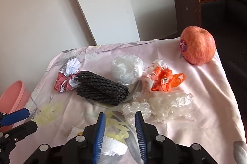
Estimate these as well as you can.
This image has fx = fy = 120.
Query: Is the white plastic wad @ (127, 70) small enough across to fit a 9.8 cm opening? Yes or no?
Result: Yes.
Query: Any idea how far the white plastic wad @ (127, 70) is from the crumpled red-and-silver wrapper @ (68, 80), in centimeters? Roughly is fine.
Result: It comes to 14 cm.
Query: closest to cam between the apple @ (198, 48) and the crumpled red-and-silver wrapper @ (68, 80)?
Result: It's the apple.
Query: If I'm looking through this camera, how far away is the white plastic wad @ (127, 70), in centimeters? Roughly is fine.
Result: Looks like 21 cm.
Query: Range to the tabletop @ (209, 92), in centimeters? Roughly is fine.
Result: It's 17 cm away.
